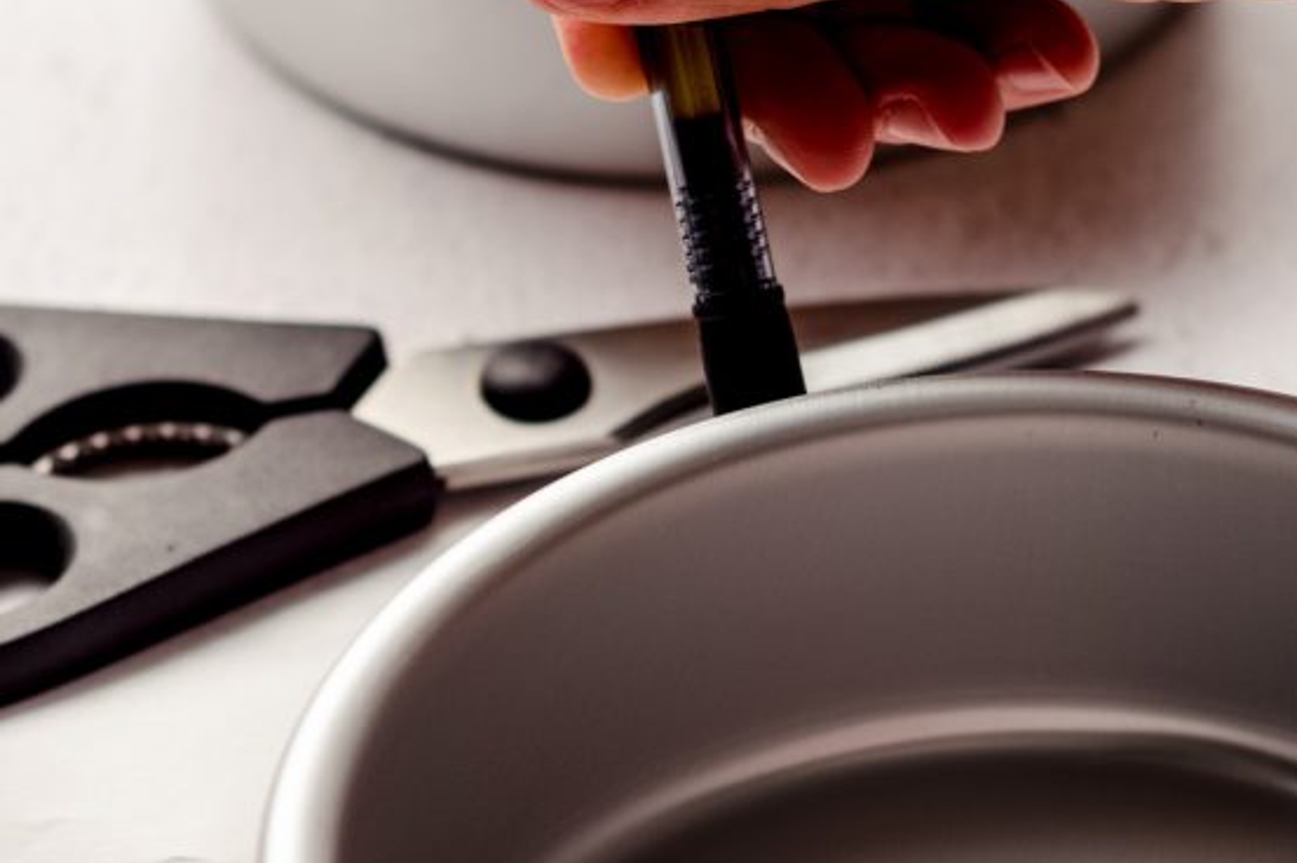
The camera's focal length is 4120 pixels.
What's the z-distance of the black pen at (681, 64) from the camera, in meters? 0.549 meters
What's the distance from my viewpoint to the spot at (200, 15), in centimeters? 69.6 centimeters
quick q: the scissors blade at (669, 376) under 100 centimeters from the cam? Yes
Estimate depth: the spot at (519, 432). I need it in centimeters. 60.2 centimeters
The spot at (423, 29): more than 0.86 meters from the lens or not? No
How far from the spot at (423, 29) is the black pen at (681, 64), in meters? 0.098 meters
